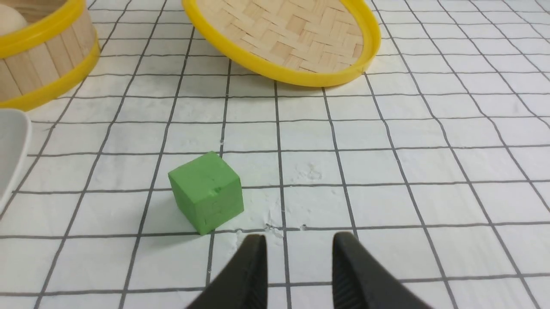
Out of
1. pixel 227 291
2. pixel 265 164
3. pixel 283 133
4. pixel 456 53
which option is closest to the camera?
pixel 227 291

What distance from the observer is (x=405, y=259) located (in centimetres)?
24.7

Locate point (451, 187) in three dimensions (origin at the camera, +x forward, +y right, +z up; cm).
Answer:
(29.3, 12.6, -2.0)

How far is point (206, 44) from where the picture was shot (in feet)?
1.473

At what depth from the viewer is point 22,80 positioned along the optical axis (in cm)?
33.8

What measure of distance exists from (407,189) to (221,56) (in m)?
0.252

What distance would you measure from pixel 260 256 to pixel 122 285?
163 millimetres

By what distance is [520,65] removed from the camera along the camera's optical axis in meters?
0.427

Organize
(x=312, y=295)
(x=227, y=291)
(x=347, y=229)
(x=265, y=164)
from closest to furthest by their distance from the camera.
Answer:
(x=227, y=291), (x=312, y=295), (x=347, y=229), (x=265, y=164)

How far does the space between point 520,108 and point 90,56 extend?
1.391 ft

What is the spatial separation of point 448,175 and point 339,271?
0.227 m

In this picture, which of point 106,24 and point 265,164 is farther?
point 106,24

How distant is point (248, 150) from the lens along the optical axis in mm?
319

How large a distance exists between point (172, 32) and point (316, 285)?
361 mm

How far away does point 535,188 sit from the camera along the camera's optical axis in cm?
29.4

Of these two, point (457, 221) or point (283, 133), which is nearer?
point (457, 221)

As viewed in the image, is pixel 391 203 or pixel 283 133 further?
pixel 283 133

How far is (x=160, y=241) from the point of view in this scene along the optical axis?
0.833 ft

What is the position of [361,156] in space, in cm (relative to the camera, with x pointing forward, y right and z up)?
(31.6, 6.3, 0.4)

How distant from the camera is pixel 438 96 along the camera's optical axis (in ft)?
1.247

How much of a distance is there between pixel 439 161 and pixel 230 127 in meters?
0.176

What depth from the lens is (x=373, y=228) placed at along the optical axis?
26.4cm

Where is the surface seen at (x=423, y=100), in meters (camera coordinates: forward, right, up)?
(0.375, 0.134, 0.059)
